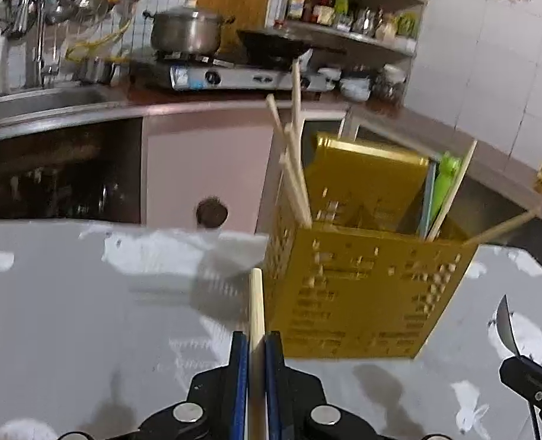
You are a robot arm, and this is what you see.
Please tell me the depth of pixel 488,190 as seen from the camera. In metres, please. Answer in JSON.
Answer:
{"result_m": 1.155}
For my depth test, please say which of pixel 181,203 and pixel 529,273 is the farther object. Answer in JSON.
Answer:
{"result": "pixel 181,203"}
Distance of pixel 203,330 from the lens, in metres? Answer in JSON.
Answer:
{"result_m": 0.293}
